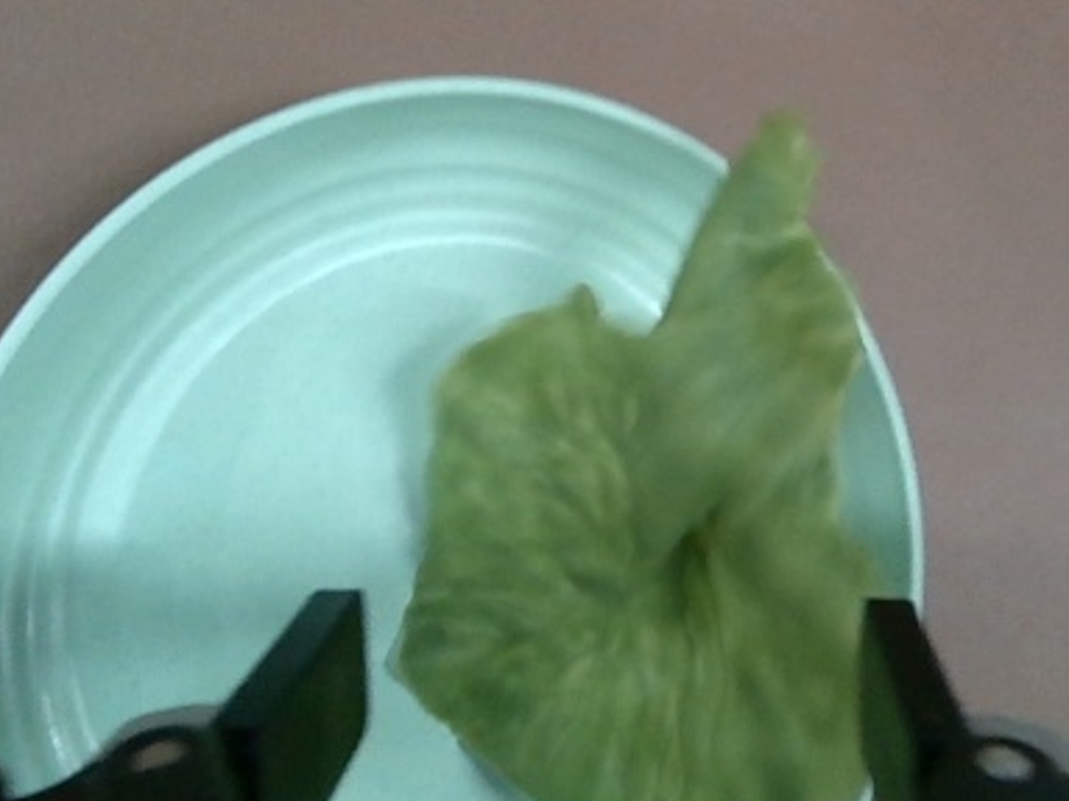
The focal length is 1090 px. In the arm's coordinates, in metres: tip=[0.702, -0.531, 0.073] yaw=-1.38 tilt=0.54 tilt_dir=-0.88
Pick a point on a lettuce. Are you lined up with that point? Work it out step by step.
Lettuce: at (632, 626)
Spot straight below the gripper: (523, 628)
Offset right in the picture ≈ 0.018 m
Offset up in the picture ≈ 0.000 m
Picture right, in the arm's axes = (cos(yaw), sin(yaw)) = (cos(-1.38), sin(-1.38)) = (0.190, -0.982)
Picture up, in the arm's axes = (-sin(yaw), cos(yaw)) = (0.982, 0.190)
Move = offset right * picture right + offset up * picture up = 0.018 * (0.190, -0.982) + 0.000 * (0.982, 0.190) = (0.003, -0.018) m
Target = tip + move = (0.702, -0.531) + (0.003, -0.018) = (0.705, -0.549) m
Distance to move = sqrt(0.003^2 + (-0.018)^2) = 0.018 m
Lined up (within 0.02 m)? 0.018 < 0.02, so yes
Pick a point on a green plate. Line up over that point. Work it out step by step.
Green plate: at (185, 450)
Spot straight below the gripper: (523, 628)
Offset right in the picture ≈ -0.058 m
Offset up in the picture ≈ 0.034 m
Picture right, in the arm's axes = (cos(yaw), sin(yaw)) = (cos(-1.38), sin(-1.38)) = (0.190, -0.982)
Picture up, in the arm's axes = (-sin(yaw), cos(yaw)) = (0.982, 0.190)
Move = offset right * picture right + offset up * picture up = -0.058 * (0.190, -0.982) + 0.034 * (0.982, 0.190) = (0.022, 0.063) m
Target = tip + move = (0.702, -0.531) + (0.022, 0.063) = (0.724, -0.468) m
Distance to move = sqrt(0.022^2 + 0.063^2) = 0.067 m
Already lined up (within 0.02 m)? 0.067 >= 0.02, so no
